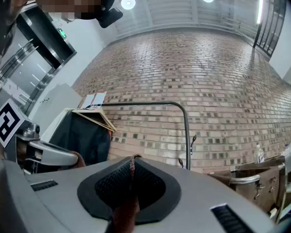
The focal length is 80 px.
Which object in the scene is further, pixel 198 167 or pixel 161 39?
pixel 161 39

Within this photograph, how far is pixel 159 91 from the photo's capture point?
0.967 m

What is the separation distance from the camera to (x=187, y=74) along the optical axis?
1.010 metres

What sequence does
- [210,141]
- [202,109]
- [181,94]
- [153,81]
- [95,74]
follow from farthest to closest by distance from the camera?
[95,74] > [153,81] > [181,94] > [202,109] > [210,141]

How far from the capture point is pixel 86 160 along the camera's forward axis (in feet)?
1.802

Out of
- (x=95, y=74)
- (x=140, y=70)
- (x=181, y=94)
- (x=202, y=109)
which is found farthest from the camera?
(x=95, y=74)

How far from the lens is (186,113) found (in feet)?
1.856

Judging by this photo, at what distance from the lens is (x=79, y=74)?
6.240 ft

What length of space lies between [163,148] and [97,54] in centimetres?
356.6

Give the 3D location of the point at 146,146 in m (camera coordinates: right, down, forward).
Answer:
(0.011, 0.267, 0.726)

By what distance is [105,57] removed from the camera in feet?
6.465

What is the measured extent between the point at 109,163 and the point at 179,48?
6.753ft

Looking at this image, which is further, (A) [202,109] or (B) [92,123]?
(A) [202,109]

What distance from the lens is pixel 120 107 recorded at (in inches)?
38.71

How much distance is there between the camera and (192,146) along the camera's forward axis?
0.655 metres

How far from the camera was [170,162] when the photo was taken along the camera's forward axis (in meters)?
0.633

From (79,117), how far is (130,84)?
31.42 inches

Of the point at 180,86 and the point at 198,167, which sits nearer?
the point at 198,167

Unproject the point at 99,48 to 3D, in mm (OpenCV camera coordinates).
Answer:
(-1709, -2665, 2427)

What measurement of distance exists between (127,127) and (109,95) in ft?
1.989

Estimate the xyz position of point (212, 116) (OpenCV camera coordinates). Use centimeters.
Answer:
(64.8, 0.0, 72.2)

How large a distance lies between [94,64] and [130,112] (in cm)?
224.3

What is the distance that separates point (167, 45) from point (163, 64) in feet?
2.651
